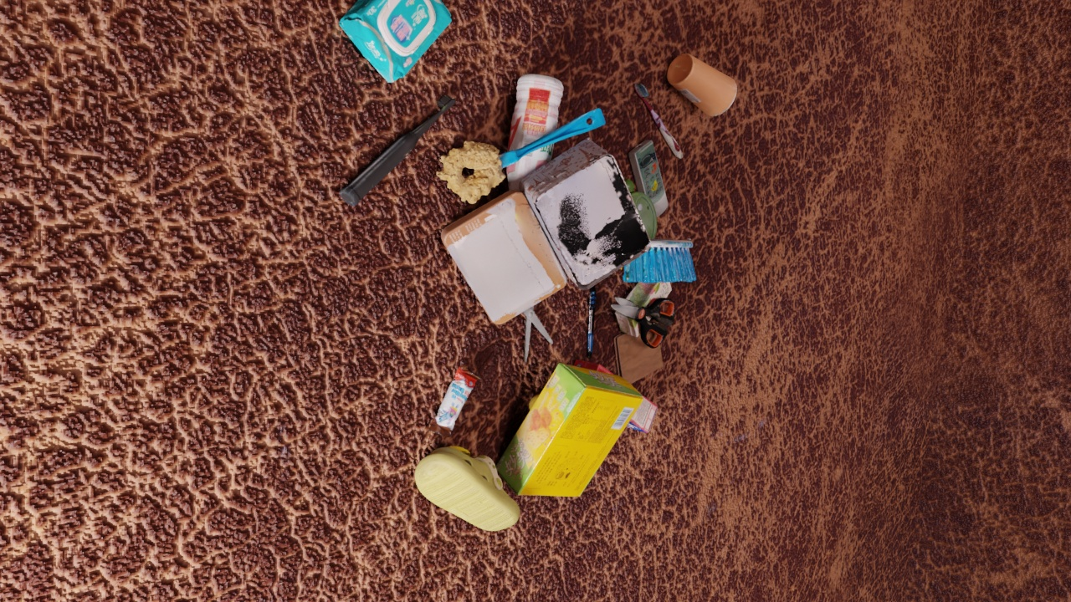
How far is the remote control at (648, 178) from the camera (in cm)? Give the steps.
Opposite edges: (641, 142), (659, 216)
Real span parallel to the image plane ≈ 13.5 cm
Span in the image = √((659 - 641)² + (216 - 142)²) = 76 px
Focal length ≈ 770 px
Distance = focal length × real span / span in the image = 770 × 13.5 / 76 = 136.8 cm
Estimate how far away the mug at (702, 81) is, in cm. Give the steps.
Opposite edges: (674, 59), (730, 107)
Real span parallel to the image plane ≈ 13.4 cm
Span in the image = √((730 - 674)² + (107 - 59)²) = 74 px
Distance = focal length × real span / span in the image = 770 × 13.4 / 74 = 139.4 cm
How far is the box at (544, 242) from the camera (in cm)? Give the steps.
Opposite edges: (468, 286), (626, 187)
Real span parallel to the image plane ≈ 26.6 cm
Span in the image = √((626 - 468)² + (286 - 187)²) = 186 px
Distance = focal length × real span / span in the image = 770 × 26.6 / 186 = 110.1 cm
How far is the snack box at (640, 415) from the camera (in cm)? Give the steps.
Opposite edges: (573, 364), (652, 423)
Real span parallel to the image plane ≈ 17.4 cm
Span in the image = √((652 - 573)² + (423 - 364)²) = 99 px
Distance = focal length × real span / span in the image = 770 × 17.4 / 99 = 135.3 cm
